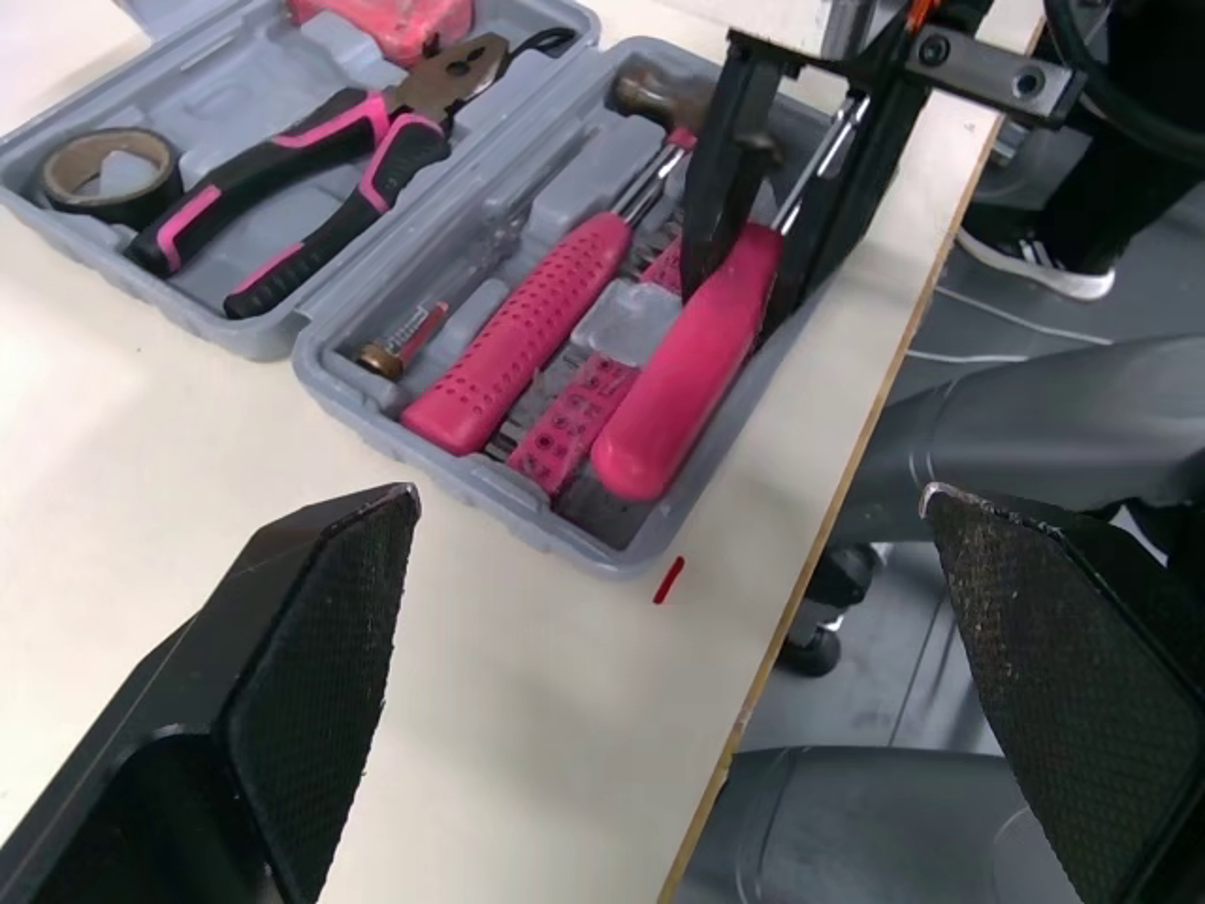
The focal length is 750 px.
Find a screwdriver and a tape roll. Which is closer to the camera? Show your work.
Screwdriver: at (462, 409), depth ~ 21.2 cm
Tape roll: at (72, 164), depth ~ 24.8 cm
Depths: 21.2 < 24.8
Closer to the camera: screwdriver
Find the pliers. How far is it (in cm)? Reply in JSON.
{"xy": [400, 123], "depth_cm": 26.4}
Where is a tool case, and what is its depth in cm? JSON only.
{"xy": [232, 74], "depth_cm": 28.2}
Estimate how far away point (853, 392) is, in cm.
25.6
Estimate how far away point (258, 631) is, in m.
0.062
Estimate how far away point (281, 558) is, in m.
0.071
